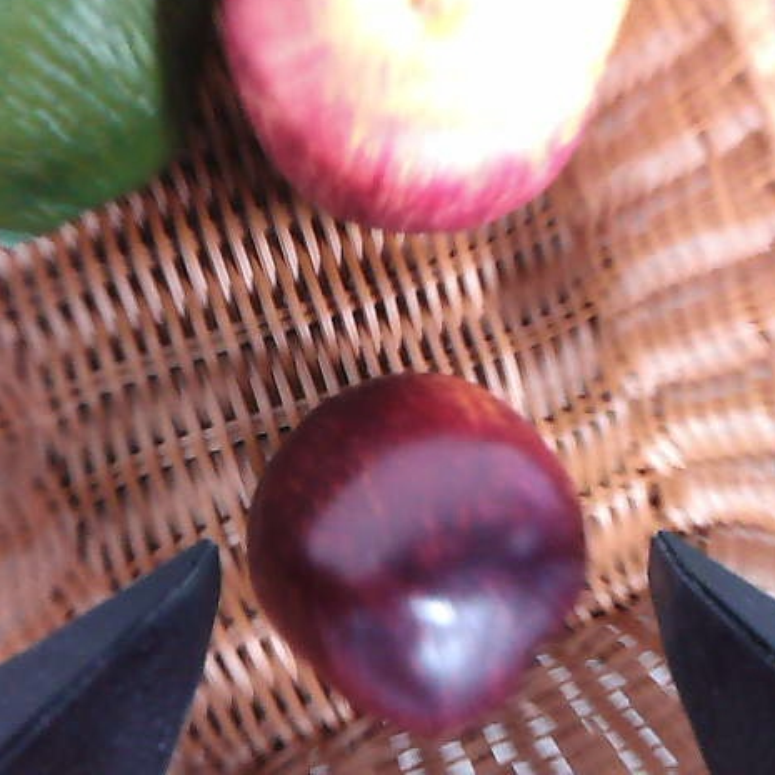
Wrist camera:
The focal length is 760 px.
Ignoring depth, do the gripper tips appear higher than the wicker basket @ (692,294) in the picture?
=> No.
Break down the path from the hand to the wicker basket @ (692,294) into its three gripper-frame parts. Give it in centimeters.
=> 5.4 cm right, 3.0 cm up and 5.5 cm forward.
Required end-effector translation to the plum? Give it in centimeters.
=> 0.4 cm left, 0.3 cm up and 0.2 cm back.
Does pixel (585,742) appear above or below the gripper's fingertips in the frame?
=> Below.
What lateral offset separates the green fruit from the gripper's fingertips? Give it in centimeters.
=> 6.9 cm left.
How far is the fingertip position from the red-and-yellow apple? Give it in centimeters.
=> Roughly 7.6 cm.
